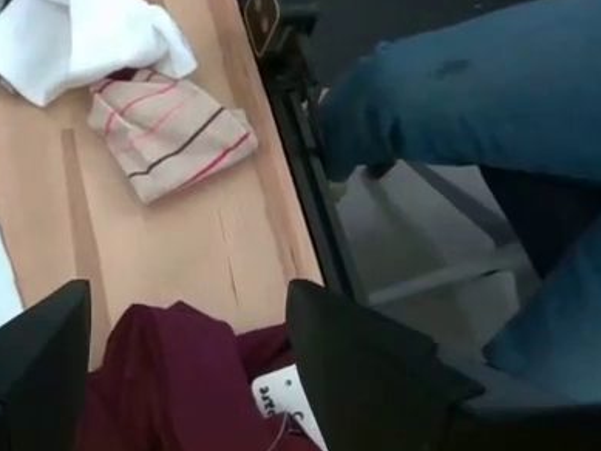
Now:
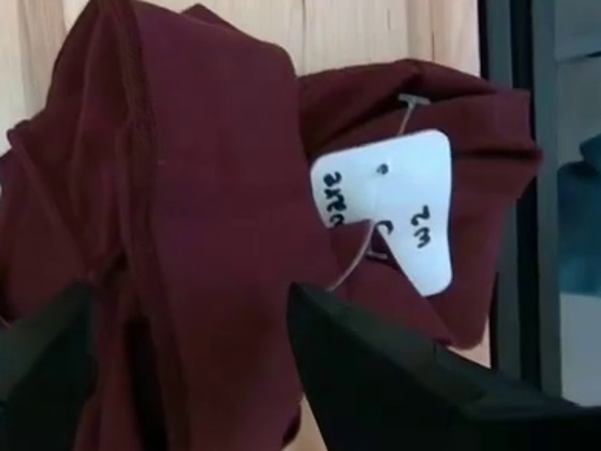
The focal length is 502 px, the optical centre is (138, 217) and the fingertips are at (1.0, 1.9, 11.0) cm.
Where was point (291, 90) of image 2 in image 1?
[234, 346]
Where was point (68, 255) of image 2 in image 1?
[121, 450]
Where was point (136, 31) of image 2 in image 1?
[155, 327]
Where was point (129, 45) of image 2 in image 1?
[152, 336]
